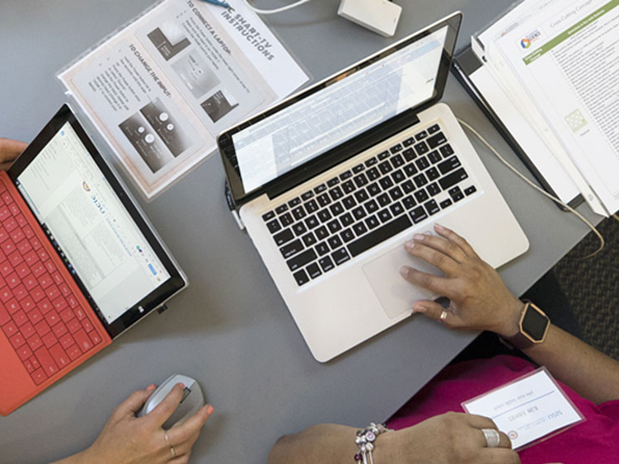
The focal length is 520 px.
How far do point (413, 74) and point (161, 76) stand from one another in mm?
435

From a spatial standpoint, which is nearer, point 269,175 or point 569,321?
point 269,175

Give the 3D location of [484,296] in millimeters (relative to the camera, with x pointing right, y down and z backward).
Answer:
(282, 104, -843)

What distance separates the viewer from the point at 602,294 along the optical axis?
61.4 inches

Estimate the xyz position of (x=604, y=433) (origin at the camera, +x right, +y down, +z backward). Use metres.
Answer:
(0.48, 0.33, -0.86)

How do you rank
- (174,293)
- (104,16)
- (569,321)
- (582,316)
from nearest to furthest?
(174,293), (104,16), (569,321), (582,316)

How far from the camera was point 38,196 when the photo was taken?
827mm

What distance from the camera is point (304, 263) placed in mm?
842

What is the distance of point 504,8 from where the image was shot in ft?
3.21

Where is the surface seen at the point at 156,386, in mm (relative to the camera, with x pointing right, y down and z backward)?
(-252, 255, -846)

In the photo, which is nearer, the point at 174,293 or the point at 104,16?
the point at 174,293

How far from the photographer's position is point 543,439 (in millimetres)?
829

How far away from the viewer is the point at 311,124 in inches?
28.7

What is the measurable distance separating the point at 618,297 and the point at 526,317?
0.88 meters

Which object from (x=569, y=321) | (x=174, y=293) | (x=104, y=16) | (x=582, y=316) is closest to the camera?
(x=174, y=293)

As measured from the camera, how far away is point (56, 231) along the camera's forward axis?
2.70 feet

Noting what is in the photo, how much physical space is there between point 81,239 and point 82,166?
12 centimetres

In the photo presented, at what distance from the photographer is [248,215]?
85cm

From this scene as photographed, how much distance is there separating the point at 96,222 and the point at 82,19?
0.41 meters

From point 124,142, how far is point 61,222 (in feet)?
0.56

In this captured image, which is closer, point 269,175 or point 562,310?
point 269,175

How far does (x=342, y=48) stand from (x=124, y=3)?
1.34ft

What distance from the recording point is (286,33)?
3.09 feet
